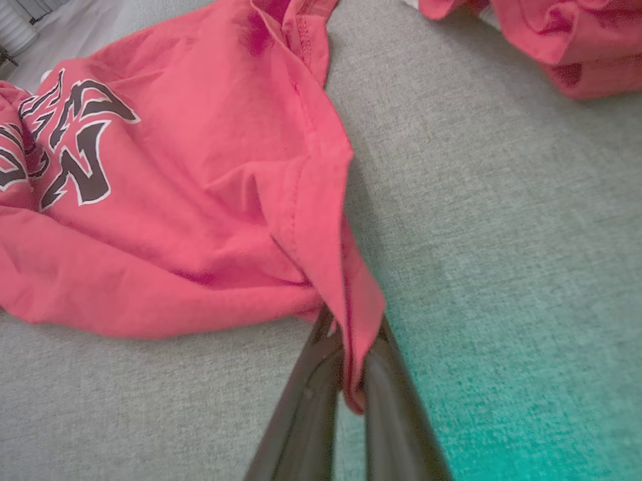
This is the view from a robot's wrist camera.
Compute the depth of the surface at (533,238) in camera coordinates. 9.9 cm, roughly.
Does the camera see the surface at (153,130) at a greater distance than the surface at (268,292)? yes
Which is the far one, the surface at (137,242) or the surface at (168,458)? That's the surface at (137,242).
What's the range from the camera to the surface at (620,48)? I'd estimate 9.2 cm.
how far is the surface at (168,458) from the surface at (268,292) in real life Around 6.6 cm, point to point.
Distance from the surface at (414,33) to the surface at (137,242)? 16.5 cm or so.
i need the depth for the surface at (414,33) The depth is 17.0 cm.
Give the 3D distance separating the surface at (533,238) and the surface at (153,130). About 18.5 cm apart.
